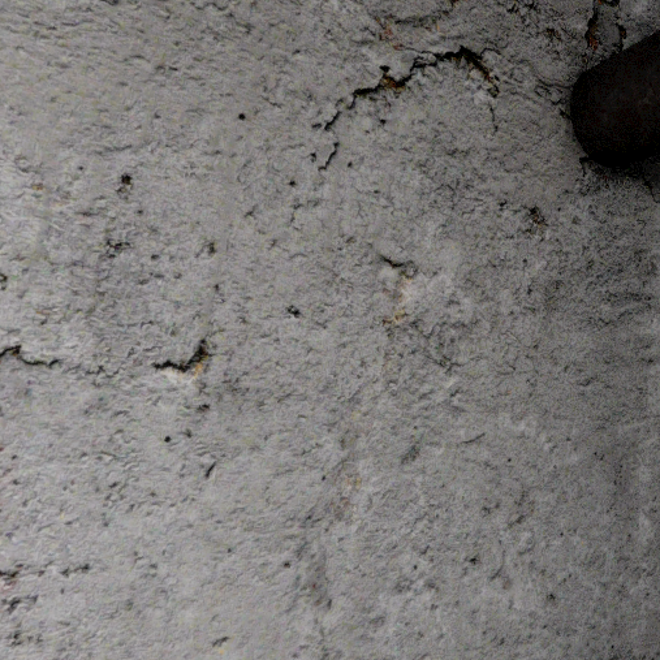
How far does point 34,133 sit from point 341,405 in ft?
5.01

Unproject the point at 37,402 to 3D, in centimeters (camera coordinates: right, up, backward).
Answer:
(-98, -24, -133)

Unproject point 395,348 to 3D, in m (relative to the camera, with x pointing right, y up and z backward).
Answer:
(0.28, -0.07, -1.91)

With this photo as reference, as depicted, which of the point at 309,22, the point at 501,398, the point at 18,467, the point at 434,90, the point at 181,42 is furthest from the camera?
the point at 501,398

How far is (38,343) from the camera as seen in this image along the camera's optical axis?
1.32 m

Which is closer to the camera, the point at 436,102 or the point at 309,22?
the point at 309,22

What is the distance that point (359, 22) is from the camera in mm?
1781

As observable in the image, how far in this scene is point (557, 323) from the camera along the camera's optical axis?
7.64 ft

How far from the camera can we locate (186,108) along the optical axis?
1486 mm

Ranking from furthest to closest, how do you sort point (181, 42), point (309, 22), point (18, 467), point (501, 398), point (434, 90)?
point (501, 398)
point (434, 90)
point (309, 22)
point (181, 42)
point (18, 467)

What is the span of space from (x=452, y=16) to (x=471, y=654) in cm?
305

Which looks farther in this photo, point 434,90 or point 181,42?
point 434,90

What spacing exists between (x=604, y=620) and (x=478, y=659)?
2.80ft

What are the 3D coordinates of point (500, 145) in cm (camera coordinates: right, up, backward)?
(86, 95, -214)

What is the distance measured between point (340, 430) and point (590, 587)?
1746 mm

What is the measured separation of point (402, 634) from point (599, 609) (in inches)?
48.8

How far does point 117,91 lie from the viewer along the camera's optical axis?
54.5 inches

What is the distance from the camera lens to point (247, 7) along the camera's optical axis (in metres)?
1.57

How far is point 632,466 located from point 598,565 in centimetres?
57

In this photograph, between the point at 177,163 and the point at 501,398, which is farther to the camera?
the point at 501,398

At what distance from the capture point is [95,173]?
137 cm

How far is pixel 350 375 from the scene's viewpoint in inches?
71.7

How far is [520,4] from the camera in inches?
85.5
